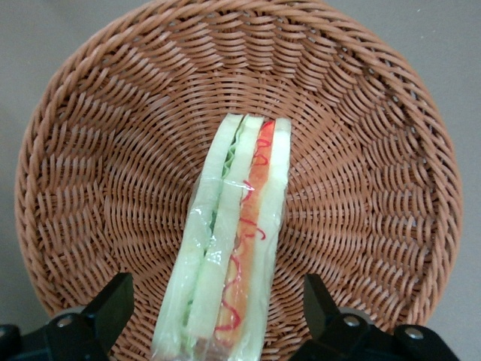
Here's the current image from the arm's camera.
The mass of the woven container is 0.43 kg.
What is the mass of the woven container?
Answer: 0.43 kg
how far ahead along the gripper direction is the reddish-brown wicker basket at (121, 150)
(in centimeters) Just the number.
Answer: 7.8
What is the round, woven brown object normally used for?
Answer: It is normally used for holding or carrying things such as food.
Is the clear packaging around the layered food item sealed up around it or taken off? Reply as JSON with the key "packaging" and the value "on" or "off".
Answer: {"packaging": "on"}
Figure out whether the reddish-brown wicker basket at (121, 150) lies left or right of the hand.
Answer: left
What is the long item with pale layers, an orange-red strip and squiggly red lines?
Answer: It is a sandwich, or something that looks like one, in clear plastic wrap.
